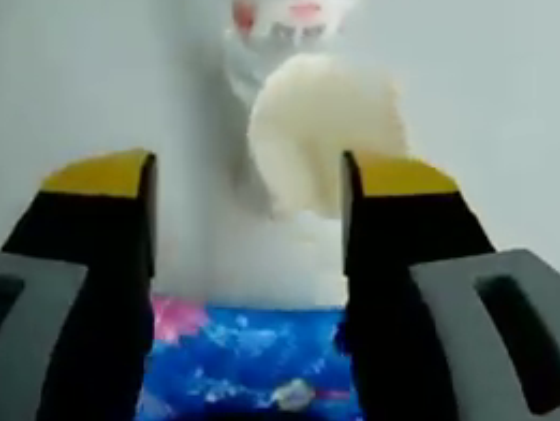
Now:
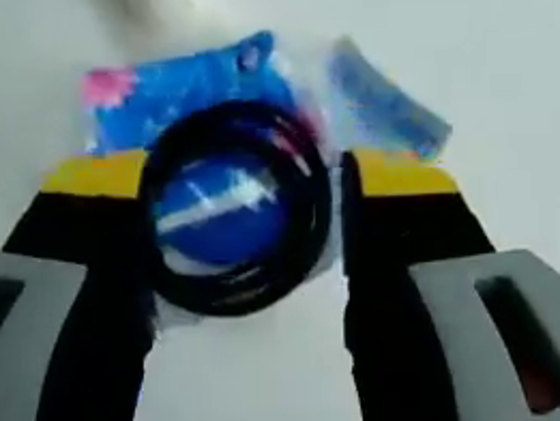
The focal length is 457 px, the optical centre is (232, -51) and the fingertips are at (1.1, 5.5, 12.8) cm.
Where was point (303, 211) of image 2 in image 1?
out of view
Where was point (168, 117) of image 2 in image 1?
[219, 387]
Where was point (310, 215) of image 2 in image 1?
out of view
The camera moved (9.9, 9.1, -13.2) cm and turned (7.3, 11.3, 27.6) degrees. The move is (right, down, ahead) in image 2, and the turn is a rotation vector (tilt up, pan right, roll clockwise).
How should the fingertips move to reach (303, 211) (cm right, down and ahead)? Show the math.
Same point in image 1: out of view, so can't triangulate
Estimated depth ~ 18.2 cm
Right of the camera ~ 3.3 cm
Down from the camera ~ 12.0 cm
Offset = (right, down, depth) - fingertips = (3.3, 12.0, 18.2) - (1.1, 5.5, 12.8) = (2.2, 6.5, 5.4) cm
Between the fingers? no
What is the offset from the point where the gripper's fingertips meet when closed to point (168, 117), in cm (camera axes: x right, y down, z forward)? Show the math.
Same point in image 1: (219, 387)
Lens distortion: too large to triangulate
Estimated depth ~ 24.7 cm
Right of the camera ~ -3.7 cm
Down from the camera ~ 9.6 cm
Offset = (right, down, depth) - fingertips = (-3.7, 9.6, 24.7) - (1.1, 5.5, 12.8) = (-4.8, 4.1, 11.9) cm
Between the fingers? no
